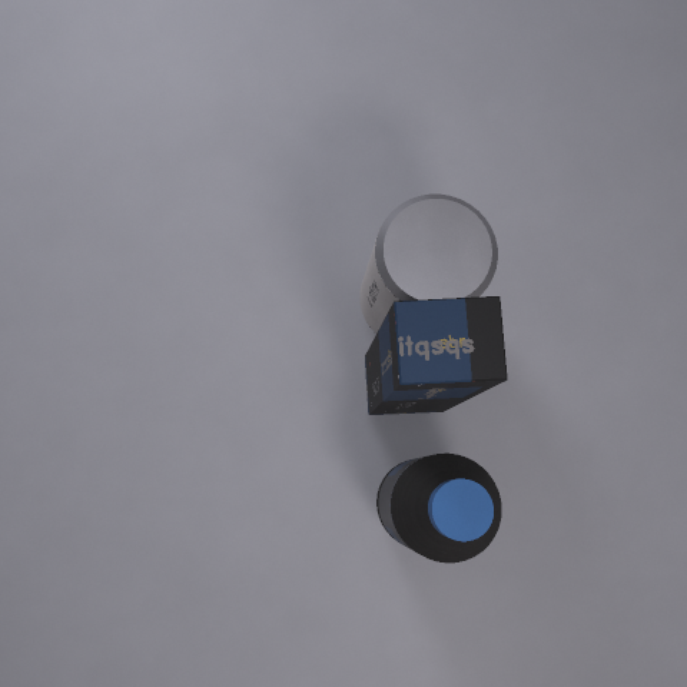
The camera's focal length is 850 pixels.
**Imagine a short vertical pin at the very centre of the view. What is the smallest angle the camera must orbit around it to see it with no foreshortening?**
80°

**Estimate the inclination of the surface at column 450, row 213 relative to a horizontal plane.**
0°

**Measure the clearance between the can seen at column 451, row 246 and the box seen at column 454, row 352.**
4 millimetres

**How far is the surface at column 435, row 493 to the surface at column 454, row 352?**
74 millimetres

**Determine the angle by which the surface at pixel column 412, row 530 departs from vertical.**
30°

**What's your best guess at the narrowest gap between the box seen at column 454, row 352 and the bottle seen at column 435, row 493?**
30 millimetres

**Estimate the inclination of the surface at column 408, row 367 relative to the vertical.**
89°

